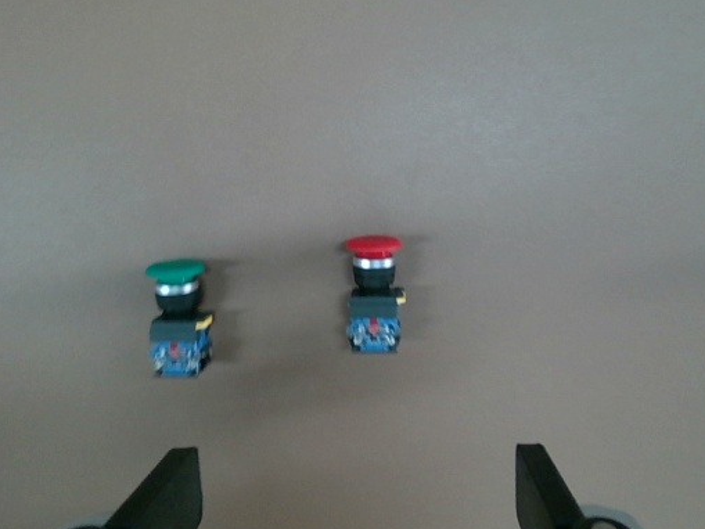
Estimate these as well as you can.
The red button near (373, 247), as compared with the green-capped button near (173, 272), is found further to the right in the image.
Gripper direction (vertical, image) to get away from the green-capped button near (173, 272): down.
